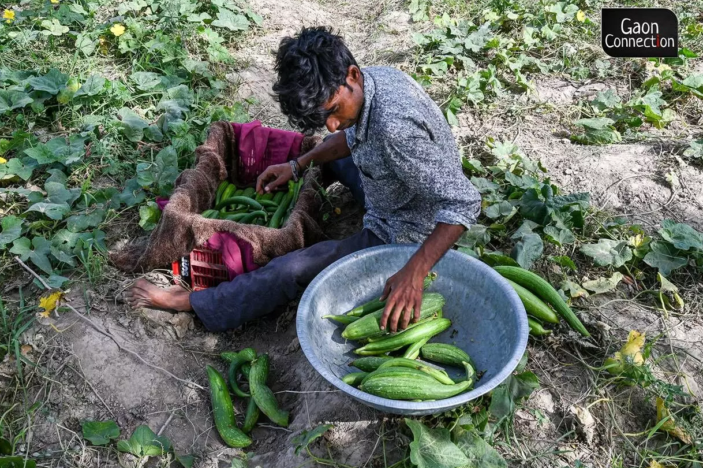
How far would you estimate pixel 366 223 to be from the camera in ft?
10.6

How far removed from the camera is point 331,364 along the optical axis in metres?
2.62

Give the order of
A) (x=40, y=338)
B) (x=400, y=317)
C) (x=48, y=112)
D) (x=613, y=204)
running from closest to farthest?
(x=400, y=317), (x=40, y=338), (x=613, y=204), (x=48, y=112)

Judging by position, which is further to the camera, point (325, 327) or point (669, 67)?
point (669, 67)

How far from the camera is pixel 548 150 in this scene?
415 cm

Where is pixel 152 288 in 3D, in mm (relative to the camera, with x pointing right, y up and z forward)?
(-1112, -304, 3247)

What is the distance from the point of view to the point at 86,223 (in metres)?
3.67

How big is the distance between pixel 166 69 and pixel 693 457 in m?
4.59

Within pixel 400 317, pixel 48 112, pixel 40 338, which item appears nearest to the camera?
pixel 400 317

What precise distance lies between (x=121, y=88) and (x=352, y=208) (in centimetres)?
223

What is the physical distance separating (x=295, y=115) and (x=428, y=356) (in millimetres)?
1207

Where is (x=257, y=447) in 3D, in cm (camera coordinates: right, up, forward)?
(-45, -101, 279)

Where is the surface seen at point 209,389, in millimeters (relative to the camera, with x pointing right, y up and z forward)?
(-727, -791, 2989)

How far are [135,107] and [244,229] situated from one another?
2069mm

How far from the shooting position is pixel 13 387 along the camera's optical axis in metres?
2.96

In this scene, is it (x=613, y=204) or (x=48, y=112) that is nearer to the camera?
(x=613, y=204)

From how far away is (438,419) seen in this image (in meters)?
2.54

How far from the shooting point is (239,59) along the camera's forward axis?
17.6 ft

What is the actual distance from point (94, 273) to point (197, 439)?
1.22 metres

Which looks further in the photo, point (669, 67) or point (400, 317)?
point (669, 67)

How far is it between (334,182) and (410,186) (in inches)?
56.0

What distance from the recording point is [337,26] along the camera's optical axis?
241 inches

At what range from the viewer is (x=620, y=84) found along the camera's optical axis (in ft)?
15.8
